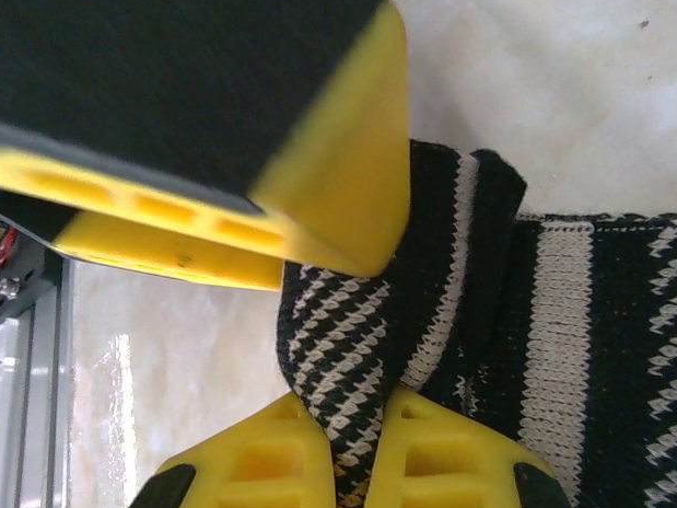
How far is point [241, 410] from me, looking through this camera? ~142 mm
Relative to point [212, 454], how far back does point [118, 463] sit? ~104 mm
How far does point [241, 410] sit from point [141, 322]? ~76 mm
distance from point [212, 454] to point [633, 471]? ~75 mm
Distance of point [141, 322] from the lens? ~189 mm
